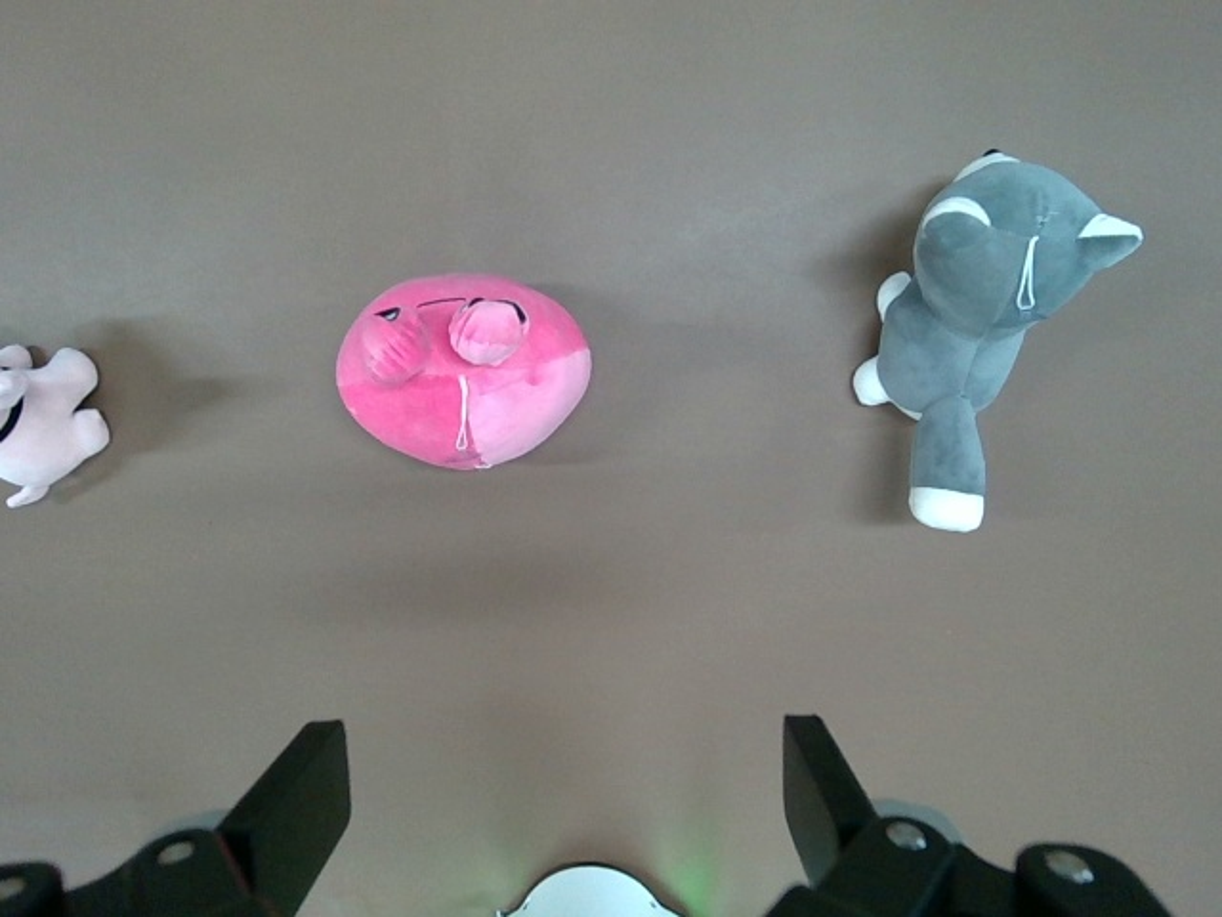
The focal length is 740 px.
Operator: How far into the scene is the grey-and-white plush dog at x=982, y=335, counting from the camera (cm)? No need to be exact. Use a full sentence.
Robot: The grey-and-white plush dog at x=982, y=335 lies at roughly 52cm from the camera.
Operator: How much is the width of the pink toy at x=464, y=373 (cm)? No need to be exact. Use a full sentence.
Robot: For the pink toy at x=464, y=373, the width is 19cm.
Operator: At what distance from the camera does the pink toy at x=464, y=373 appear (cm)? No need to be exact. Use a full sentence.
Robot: In camera coordinates, the pink toy at x=464, y=373 has a depth of 50cm.
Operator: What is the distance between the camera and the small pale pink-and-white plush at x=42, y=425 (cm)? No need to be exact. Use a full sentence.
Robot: Measured from the camera, the small pale pink-and-white plush at x=42, y=425 is 61cm away.
